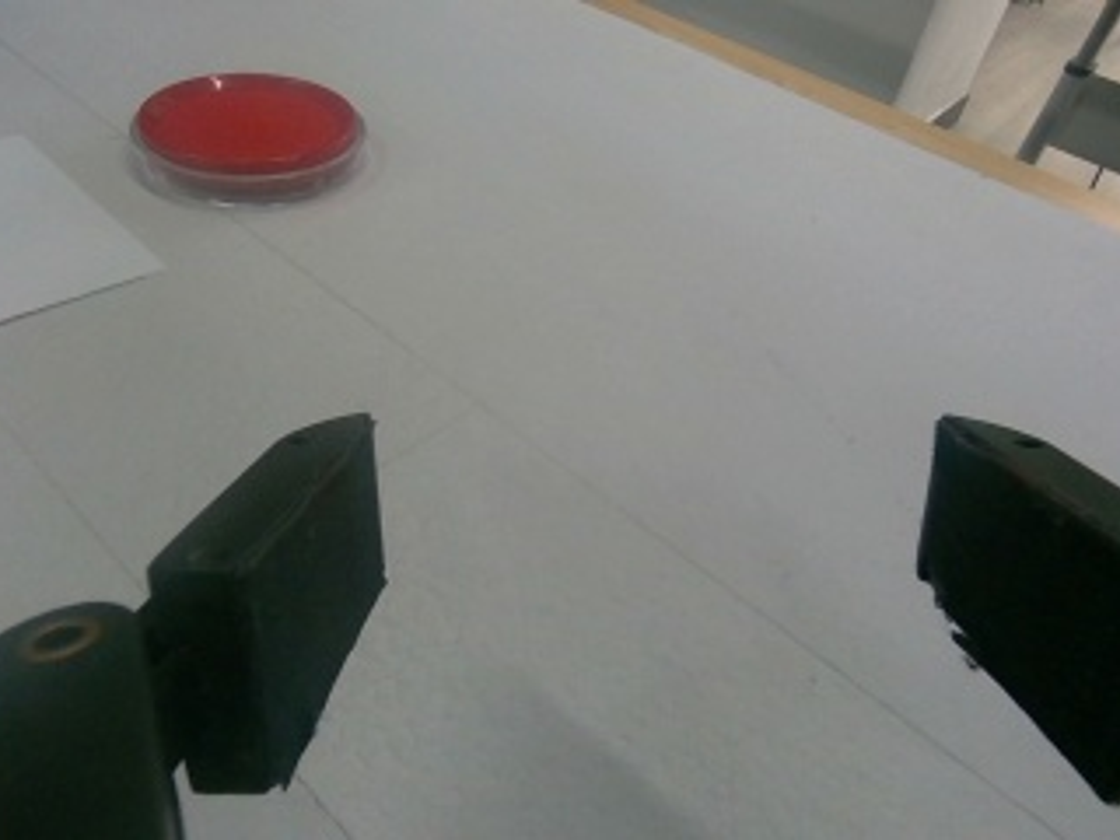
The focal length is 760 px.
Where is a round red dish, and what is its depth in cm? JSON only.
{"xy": [246, 134], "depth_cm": 27.1}
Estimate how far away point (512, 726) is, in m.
0.149
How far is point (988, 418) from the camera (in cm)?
23.9
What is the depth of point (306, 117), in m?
0.284
